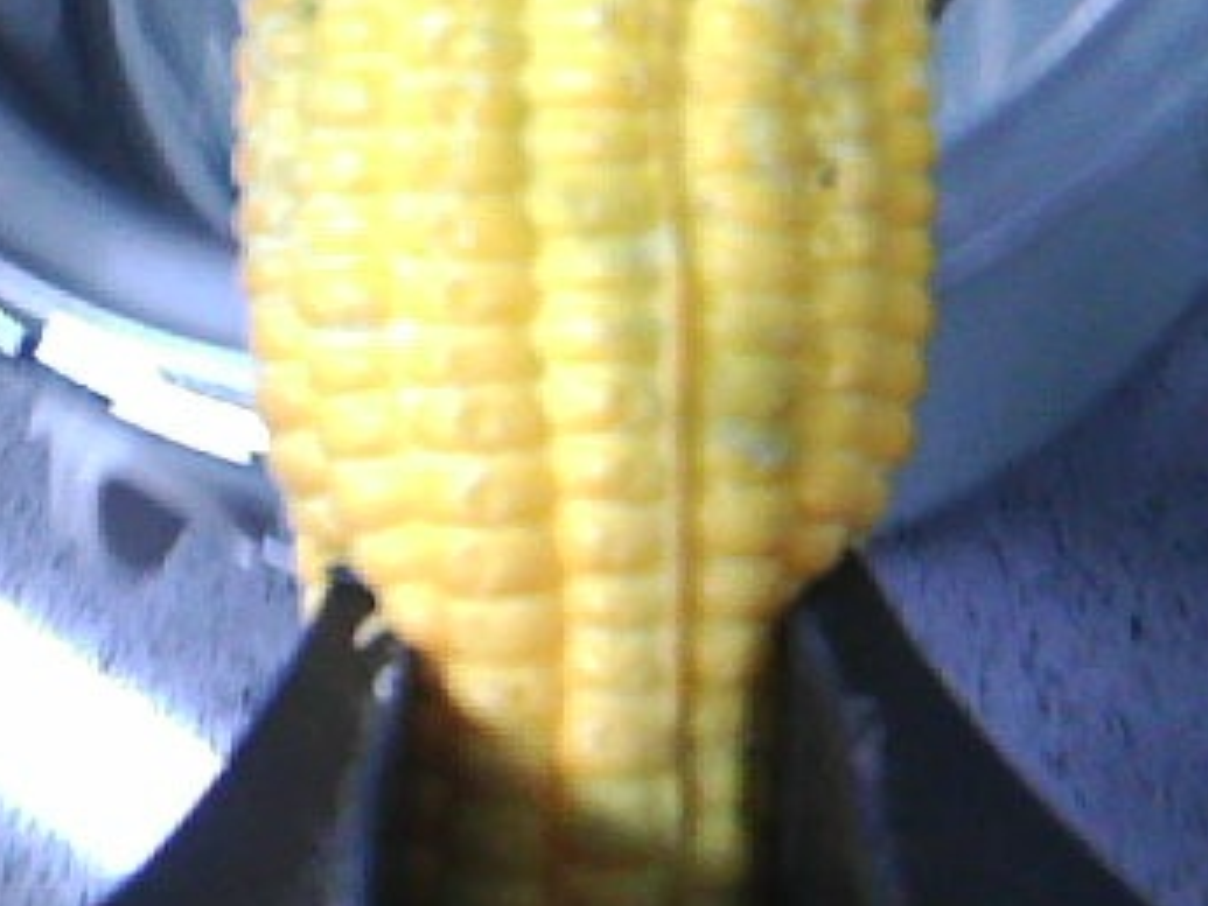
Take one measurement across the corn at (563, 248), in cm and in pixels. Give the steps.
True span ≈ 4.3 cm
Edge pixels: (246, 248), (929, 248)
Span in pixels = 929 − 246 = 683 px
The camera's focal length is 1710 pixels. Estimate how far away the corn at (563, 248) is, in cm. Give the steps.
Depth = focal length × true span ÷ span in pixels = 1710 × 4.3 ÷ 683 = 10.8 cm
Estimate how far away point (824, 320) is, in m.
0.10
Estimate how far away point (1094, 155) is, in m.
0.19
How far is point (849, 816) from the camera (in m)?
0.08
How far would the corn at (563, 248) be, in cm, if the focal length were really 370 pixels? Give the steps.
Depth = focal length × true span ÷ span in pixels = 370 × 4.3 ÷ 683 = 2.3 cm
